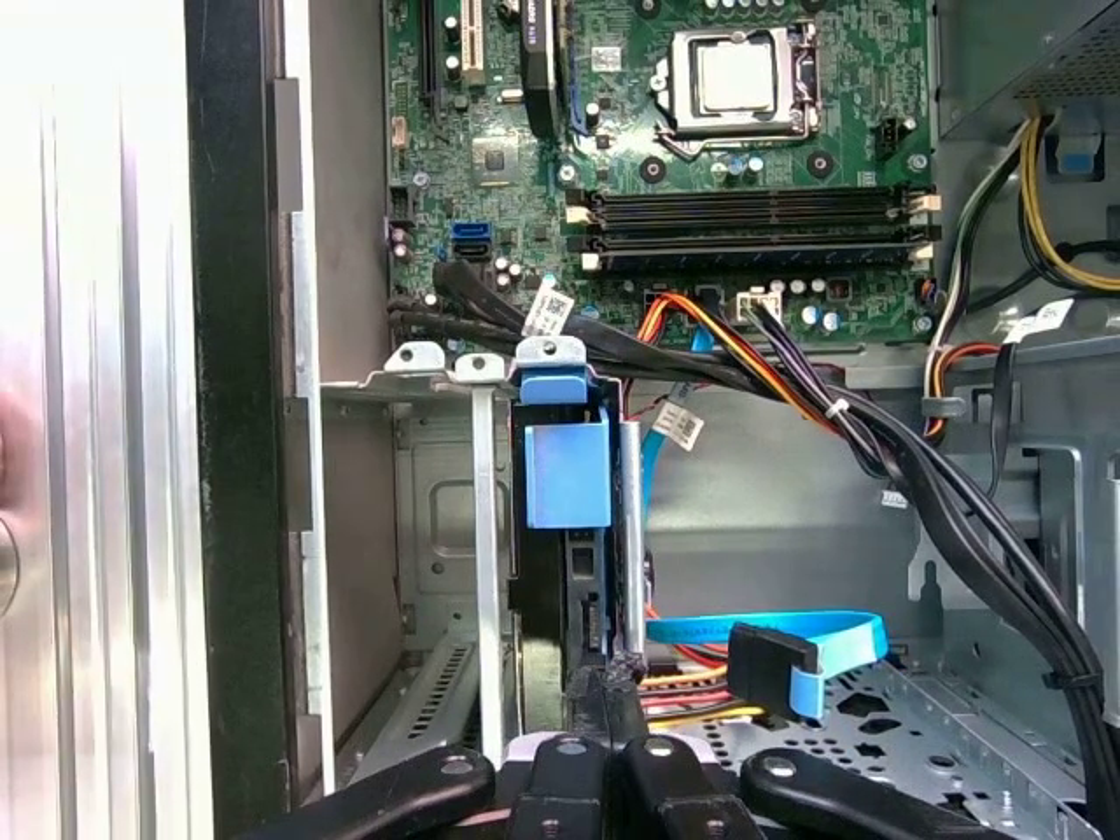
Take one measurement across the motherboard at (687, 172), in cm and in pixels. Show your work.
True size ≈ 24.3 cm
Edge pixels: (389, 172), (930, 172)
Apparent size = 930 - 389 = 541 px
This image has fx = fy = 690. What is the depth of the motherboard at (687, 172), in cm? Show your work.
Distance = focal length · true size / apparent size = 690 · 24.3 / 541 = 31.0 cm
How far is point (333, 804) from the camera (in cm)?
9.7
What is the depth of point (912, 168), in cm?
30.7
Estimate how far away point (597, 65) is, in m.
0.312
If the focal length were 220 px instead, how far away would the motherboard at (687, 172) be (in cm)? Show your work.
Distance = focal length · true size / apparent size = 220 · 24.3 / 541 = 9.9 cm
